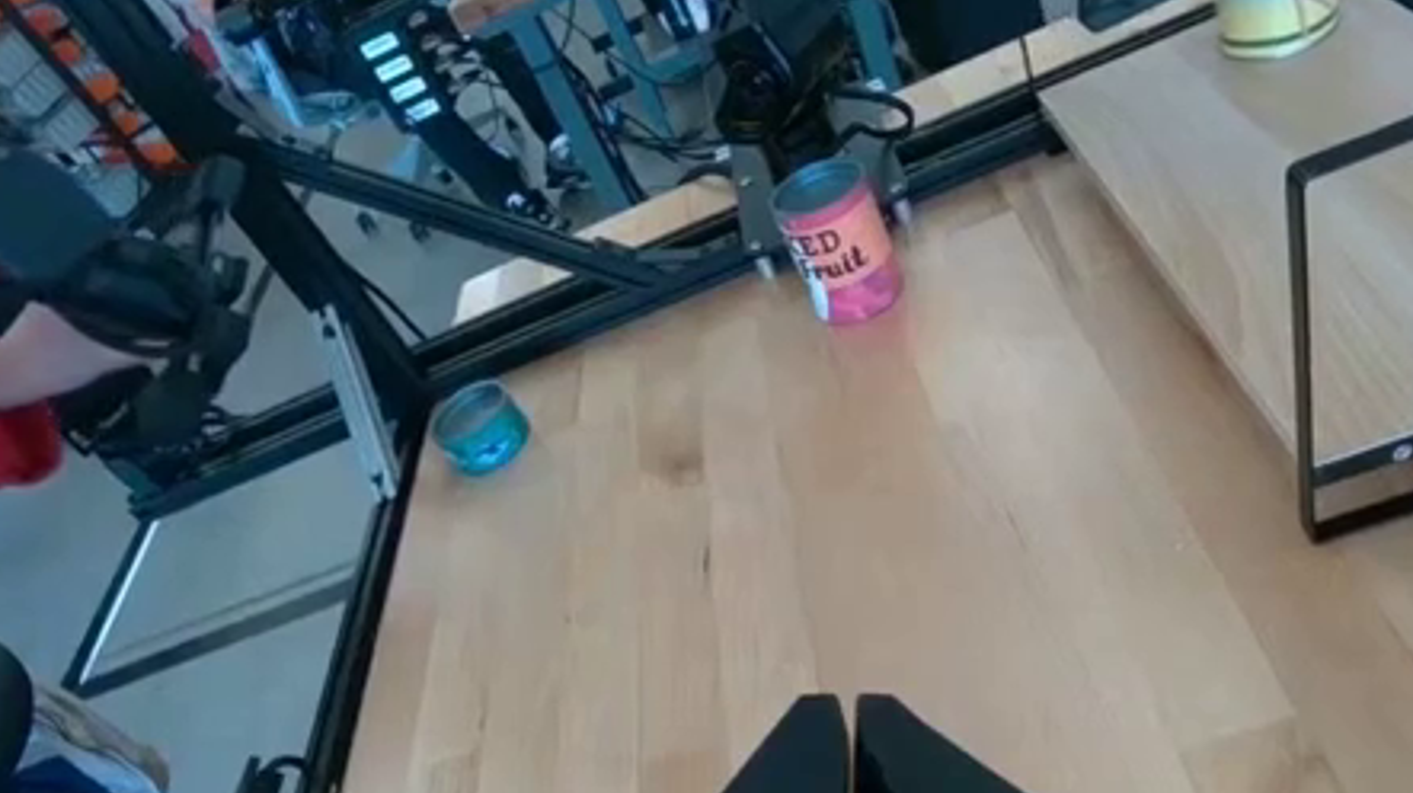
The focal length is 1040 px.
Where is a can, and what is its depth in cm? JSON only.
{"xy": [823, 203], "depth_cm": 64.2}
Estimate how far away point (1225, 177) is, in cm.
56.2
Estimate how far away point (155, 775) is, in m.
1.56
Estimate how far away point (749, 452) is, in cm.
64.0
